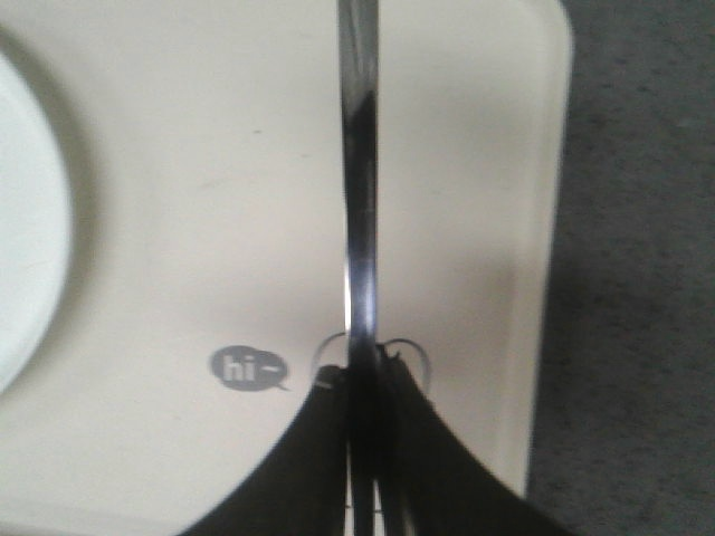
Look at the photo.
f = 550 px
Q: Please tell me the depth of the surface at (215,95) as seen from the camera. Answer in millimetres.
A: Approx. 227 mm
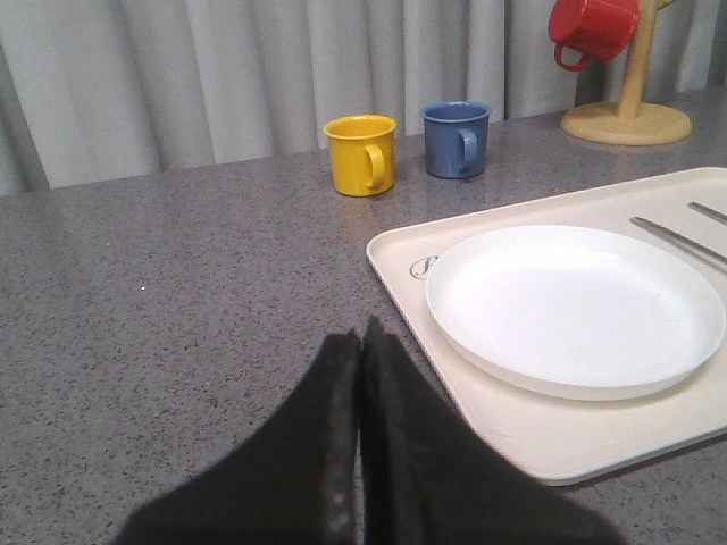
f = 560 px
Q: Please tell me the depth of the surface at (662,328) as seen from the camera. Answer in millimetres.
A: Approx. 365 mm
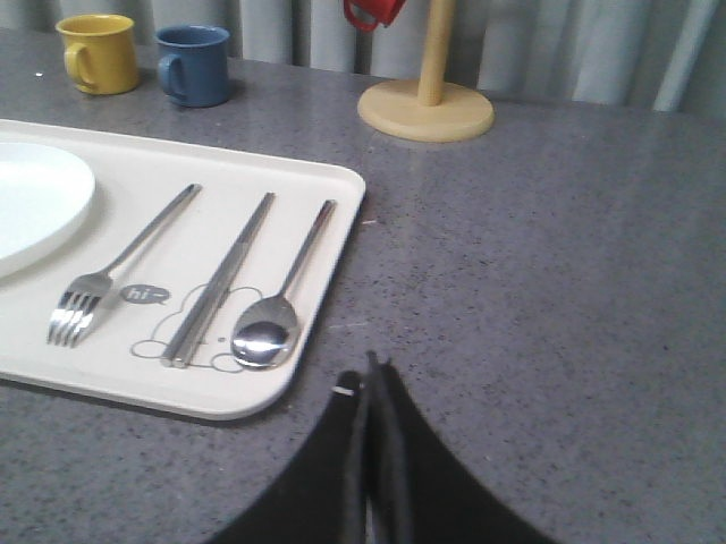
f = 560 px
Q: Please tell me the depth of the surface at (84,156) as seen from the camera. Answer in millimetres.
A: Approx. 492 mm
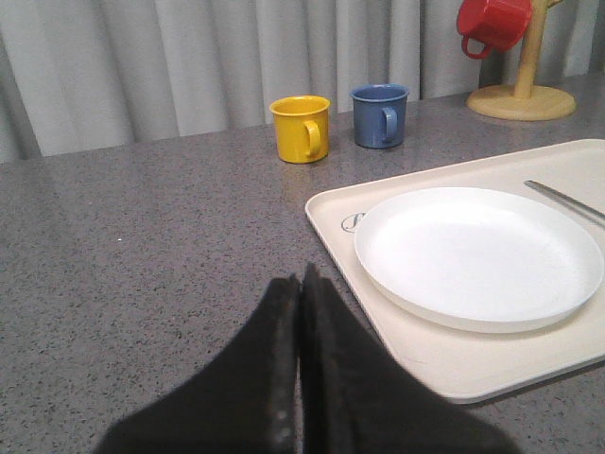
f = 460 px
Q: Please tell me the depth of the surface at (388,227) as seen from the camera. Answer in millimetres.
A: Approx. 436 mm
